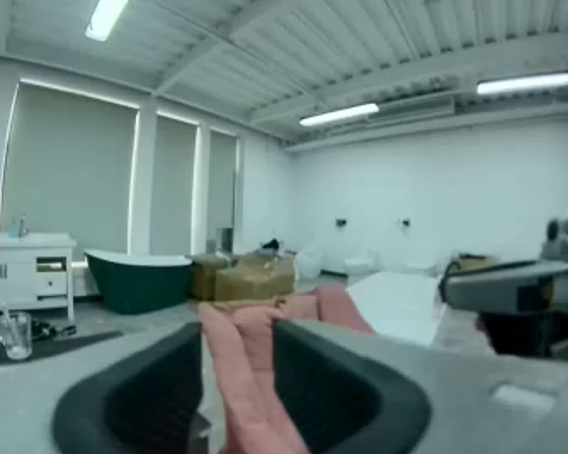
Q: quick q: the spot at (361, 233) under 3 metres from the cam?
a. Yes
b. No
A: b.
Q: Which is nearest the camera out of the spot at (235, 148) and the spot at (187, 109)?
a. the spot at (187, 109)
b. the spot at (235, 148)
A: a.
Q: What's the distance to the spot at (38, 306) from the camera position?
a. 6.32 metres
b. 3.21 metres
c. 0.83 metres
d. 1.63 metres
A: d.
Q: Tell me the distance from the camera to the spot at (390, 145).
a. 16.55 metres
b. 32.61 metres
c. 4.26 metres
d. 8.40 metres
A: c.
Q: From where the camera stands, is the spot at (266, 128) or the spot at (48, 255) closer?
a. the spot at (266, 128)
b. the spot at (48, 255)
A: b.
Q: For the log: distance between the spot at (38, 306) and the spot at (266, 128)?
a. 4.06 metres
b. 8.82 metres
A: a.
